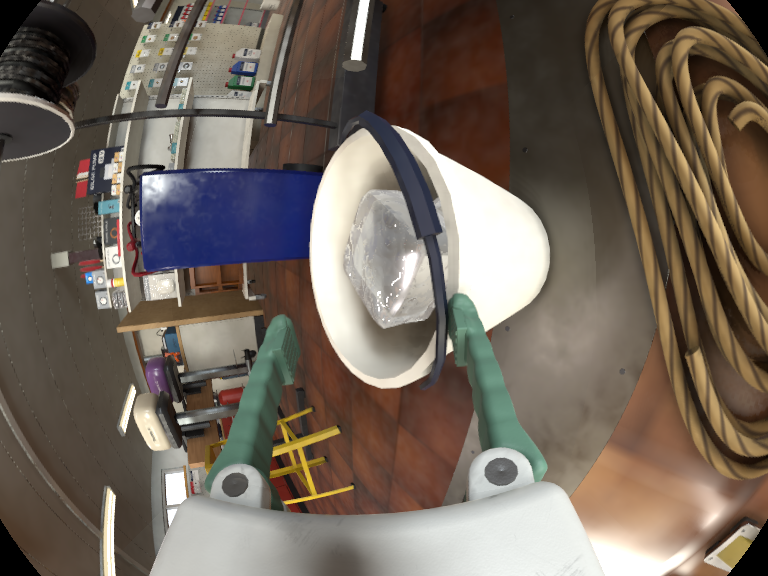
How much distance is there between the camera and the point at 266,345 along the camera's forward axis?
143mm

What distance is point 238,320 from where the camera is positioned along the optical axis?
2.264 m

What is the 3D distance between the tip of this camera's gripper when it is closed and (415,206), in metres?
0.082

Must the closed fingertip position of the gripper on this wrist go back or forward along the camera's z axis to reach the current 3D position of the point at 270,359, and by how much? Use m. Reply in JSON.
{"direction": "back", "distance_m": 0.043}

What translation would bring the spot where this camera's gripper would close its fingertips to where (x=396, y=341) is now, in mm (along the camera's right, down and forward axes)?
(26, 47, 191)

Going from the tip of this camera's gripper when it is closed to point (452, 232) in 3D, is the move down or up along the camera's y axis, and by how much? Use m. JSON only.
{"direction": "up", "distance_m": 0.063}

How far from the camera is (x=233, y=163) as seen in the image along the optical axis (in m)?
2.015

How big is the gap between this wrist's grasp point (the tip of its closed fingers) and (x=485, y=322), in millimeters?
136

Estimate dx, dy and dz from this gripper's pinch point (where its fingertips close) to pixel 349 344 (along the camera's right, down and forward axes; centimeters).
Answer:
(-3.7, 4.9, 17.6)

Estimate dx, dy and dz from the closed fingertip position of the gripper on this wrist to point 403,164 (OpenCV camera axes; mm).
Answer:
(20, -100, -24)

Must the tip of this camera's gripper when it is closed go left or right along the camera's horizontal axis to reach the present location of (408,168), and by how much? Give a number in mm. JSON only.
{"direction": "right", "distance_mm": 23}

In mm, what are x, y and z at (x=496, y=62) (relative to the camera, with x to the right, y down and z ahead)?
(209, -418, 346)

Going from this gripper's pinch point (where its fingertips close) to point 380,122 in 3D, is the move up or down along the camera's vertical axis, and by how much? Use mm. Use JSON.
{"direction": "up", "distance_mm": 143}

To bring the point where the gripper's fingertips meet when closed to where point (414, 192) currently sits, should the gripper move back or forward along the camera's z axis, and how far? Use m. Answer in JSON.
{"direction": "back", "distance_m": 0.027}

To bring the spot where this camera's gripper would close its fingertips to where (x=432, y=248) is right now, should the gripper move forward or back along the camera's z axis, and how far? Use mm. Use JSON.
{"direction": "back", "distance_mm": 23}

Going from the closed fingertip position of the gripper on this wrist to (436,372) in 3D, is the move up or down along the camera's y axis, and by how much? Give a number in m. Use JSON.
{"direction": "down", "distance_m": 0.039}

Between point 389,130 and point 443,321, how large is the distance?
0.130 metres

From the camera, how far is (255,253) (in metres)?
0.760
